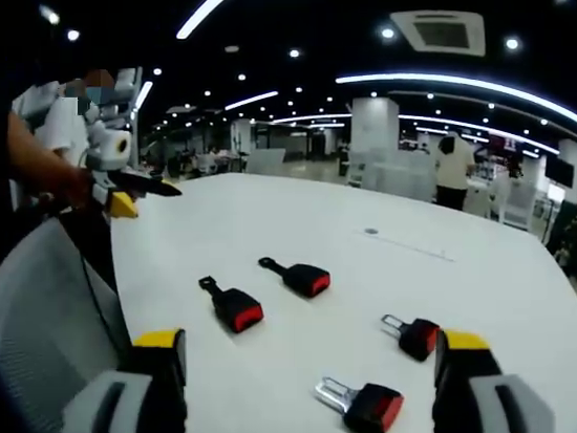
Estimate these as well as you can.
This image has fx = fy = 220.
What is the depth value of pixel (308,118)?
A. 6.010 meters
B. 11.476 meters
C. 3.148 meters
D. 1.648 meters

A. 6.010 meters

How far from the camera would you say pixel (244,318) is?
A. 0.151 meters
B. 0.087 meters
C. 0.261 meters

C. 0.261 meters

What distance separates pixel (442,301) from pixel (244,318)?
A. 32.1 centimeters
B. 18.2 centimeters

A. 32.1 centimeters

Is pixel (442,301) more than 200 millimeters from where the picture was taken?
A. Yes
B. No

A. Yes

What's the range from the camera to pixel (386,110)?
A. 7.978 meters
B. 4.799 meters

B. 4.799 meters

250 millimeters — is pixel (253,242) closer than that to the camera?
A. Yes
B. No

B. No

